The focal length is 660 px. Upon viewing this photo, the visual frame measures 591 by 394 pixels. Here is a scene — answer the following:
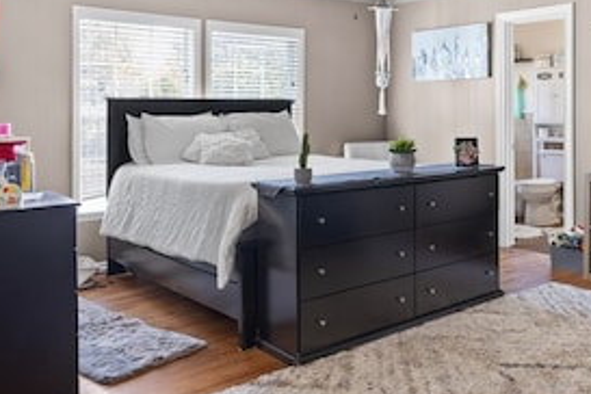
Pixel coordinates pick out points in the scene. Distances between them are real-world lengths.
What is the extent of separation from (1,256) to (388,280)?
1.78 meters

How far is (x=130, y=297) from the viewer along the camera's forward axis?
4708 millimetres

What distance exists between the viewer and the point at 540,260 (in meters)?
5.22

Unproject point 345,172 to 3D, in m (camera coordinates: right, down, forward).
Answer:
(0.31, -0.16, 4.02)

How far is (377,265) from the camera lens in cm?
357

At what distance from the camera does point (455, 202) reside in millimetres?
3871

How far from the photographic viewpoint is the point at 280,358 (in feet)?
11.3

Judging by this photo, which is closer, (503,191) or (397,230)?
(397,230)

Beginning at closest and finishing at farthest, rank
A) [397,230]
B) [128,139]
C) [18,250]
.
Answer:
[18,250], [397,230], [128,139]

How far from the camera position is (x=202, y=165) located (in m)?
4.88

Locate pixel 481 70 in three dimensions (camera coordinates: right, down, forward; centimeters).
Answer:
(171, -116, 578)

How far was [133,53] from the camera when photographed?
554cm

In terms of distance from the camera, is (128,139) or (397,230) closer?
(397,230)

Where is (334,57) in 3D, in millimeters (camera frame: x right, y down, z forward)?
(405, -1421, 6633)

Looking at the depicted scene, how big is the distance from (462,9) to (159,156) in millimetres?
3016

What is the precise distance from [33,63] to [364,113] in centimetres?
313

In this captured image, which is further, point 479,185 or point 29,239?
point 479,185

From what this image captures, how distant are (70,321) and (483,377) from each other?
181 cm

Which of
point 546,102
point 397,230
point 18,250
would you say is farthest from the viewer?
point 546,102

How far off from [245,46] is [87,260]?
86.3 inches

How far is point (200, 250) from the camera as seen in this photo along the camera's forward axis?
3.91m

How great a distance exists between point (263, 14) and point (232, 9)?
12.3 inches

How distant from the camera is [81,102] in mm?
5359
